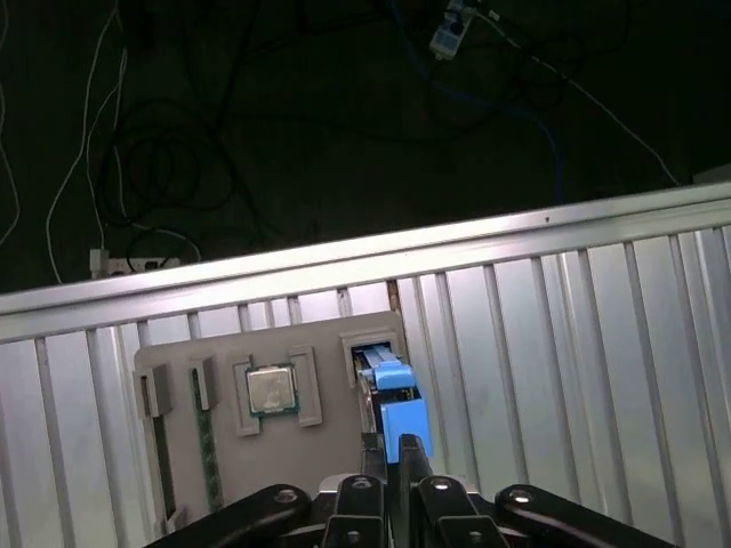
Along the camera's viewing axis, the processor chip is 335 millimeters out.
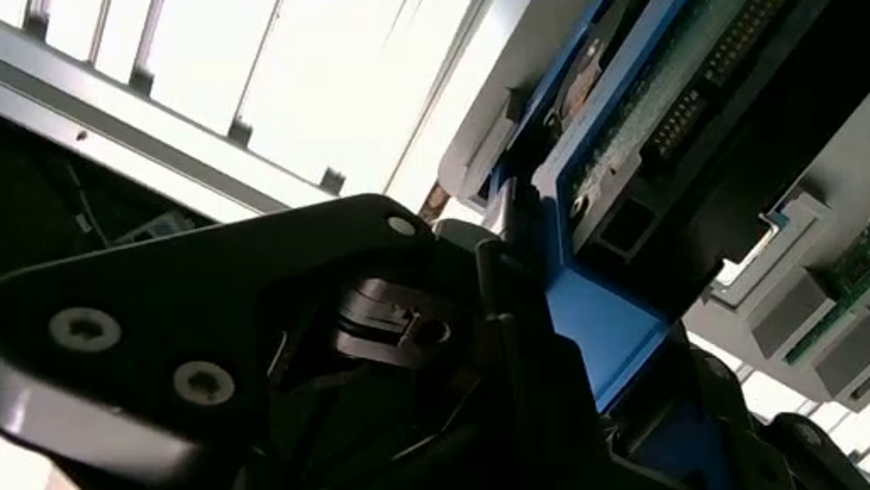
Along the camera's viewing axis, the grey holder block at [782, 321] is 272 millimeters out.
